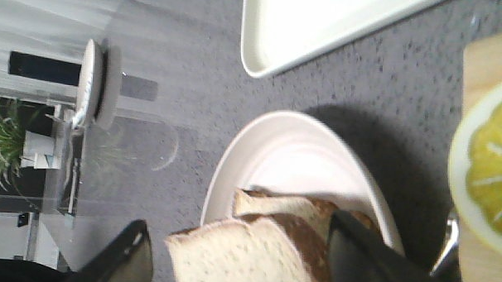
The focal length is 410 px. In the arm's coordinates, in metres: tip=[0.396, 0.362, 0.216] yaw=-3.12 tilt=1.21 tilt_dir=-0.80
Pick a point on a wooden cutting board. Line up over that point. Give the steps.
Wooden cutting board: pixel (480, 264)
Spot straight below the gripper: (447, 258)
Gap right in the picture: about 0.015 m
Gap up in the picture: about -0.003 m
Picture right, in the arm's axes = (cos(yaw), sin(yaw)) = (cos(-3.12), sin(-3.12)) = (-1.000, -0.022)
Picture up, in the arm's axes = (-sin(yaw), cos(yaw)) = (0.022, -1.000)
Move = gap right * picture right + gap up * picture up = 0.015 * (-1.000, -0.022) + (-0.003) * (0.022, -1.000) = (-0.015, 0.003) m
Target = tip + move = (0.396, 0.362) + (-0.015, 0.003) = (0.381, 0.365) m
Length of the move = sqrt((-0.015)^2 + 0.003^2) = 0.015 m
Lined up already (within 0.02 m)? 0.015 < 0.02, so yes
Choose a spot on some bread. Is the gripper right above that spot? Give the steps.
Bread: pixel (252, 272)
Spot straight below the gripper: (447, 258)
Gap right in the picture: about -0.076 m
Gap up in the picture: about -0.001 m
Picture right, in the arm's axes = (cos(yaw), sin(yaw)) = (cos(-3.12), sin(-3.12)) = (-1.000, -0.022)
Picture up, in the arm's axes = (-sin(yaw), cos(yaw)) = (0.022, -1.000)
Move = gap right * picture right + gap up * picture up = -0.076 * (-1.000, -0.022) + (-0.001) * (0.022, -1.000) = (0.076, 0.003) m
Target = tip + move = (0.396, 0.362) + (0.076, 0.003) = (0.472, 0.365) m
Length of the move = sqrt(0.076^2 + 0.003^2) = 0.076 m
Lined up (within 0.02 m)? 0.076 >= 0.02, so no
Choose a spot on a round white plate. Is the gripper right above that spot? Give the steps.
Round white plate: pixel (285, 152)
Spot straight below the gripper: (447, 258)
Gap right in the picture: about -0.094 m
Gap up in the picture: about 0.073 m
Picture right, in the arm's axes = (cos(yaw), sin(yaw)) = (cos(-3.12), sin(-3.12)) = (-1.000, -0.022)
Picture up, in the arm's axes = (-sin(yaw), cos(yaw)) = (0.022, -1.000)
Move = gap right * picture right + gap up * picture up = -0.094 * (-1.000, -0.022) + 0.073 * (0.022, -1.000) = (0.096, -0.071) m
Target = tip + move = (0.396, 0.362) + (0.096, -0.071) = (0.492, 0.291) m
Length of the move = sqrt(0.096^2 + (-0.071)^2) = 0.119 m
Lined up (within 0.02 m)? 0.119 >= 0.02, so no
